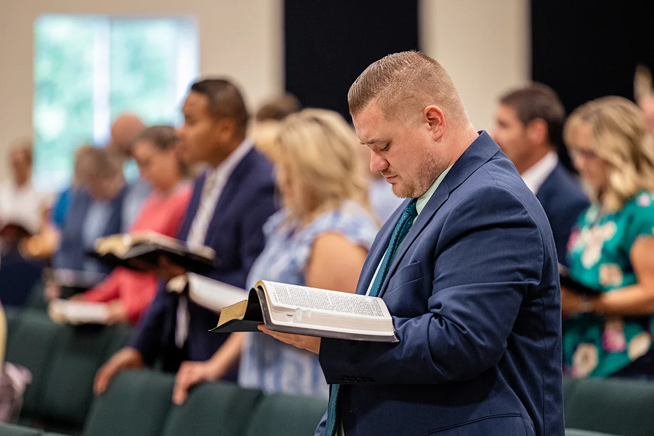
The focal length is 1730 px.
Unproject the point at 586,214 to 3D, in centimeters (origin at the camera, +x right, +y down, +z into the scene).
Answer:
(95, -1, 630)

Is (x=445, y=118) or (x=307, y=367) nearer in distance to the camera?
(x=445, y=118)

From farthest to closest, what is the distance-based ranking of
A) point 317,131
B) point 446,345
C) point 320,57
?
point 320,57, point 317,131, point 446,345

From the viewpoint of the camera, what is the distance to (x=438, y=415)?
297 cm

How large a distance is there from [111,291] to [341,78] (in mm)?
9167

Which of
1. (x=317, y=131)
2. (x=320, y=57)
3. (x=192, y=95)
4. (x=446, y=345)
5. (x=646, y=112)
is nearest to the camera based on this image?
(x=446, y=345)

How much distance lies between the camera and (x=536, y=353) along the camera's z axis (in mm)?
3047

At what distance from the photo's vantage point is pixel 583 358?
5980mm

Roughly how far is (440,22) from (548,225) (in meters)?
13.9

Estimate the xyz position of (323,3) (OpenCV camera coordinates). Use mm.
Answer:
(-36, -2188, 17594)

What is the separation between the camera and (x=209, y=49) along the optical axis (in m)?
18.9

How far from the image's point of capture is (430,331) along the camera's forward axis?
286 cm

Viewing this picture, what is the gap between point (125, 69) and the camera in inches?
765

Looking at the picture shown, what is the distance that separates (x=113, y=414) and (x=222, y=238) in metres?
0.77

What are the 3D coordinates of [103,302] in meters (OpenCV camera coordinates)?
(-1.08, 0.41, 8.33)

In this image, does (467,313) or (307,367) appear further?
(307,367)

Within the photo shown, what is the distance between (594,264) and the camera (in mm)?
6000

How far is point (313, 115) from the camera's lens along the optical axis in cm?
555

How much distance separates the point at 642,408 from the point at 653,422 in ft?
0.33

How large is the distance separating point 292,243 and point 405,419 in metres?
2.51

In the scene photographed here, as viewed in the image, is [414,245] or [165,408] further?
[165,408]

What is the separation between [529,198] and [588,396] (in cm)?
184

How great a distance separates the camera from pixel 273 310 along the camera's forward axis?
111 inches
